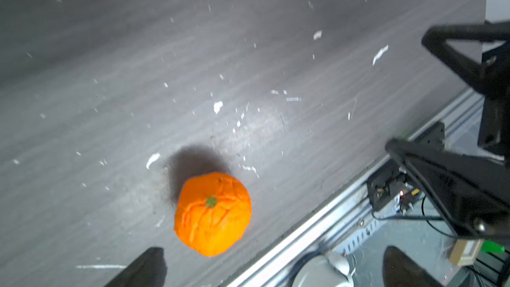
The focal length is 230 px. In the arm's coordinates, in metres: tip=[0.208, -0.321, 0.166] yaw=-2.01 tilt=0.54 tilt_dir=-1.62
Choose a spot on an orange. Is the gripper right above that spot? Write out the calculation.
Orange: pixel (213, 207)
Where the gripper would land: (194, 151)
Gap right in the picture ≈ 0.001 m
Gap up in the picture ≈ -0.026 m
Picture right, in the arm's axes = (cos(yaw), sin(yaw)) = (cos(-2.01), sin(-2.01)) = (-0.425, -0.905)
Picture up, in the arm's axes = (-sin(yaw), cos(yaw)) = (0.905, -0.425)
Move = gap right × picture right + gap up × picture up = 0.001 × (-0.425, -0.905) + (-0.026) × (0.905, -0.425) = (-0.024, 0.010) m
New position = tip + move = (0.208, -0.321) + (-0.024, 0.010) = (0.184, -0.311) m
Length of the move = √((-0.024)² + 0.010²) = 0.026 m
Lined up (within 0.02 m)? 0.026 ≥ 0.02, so no
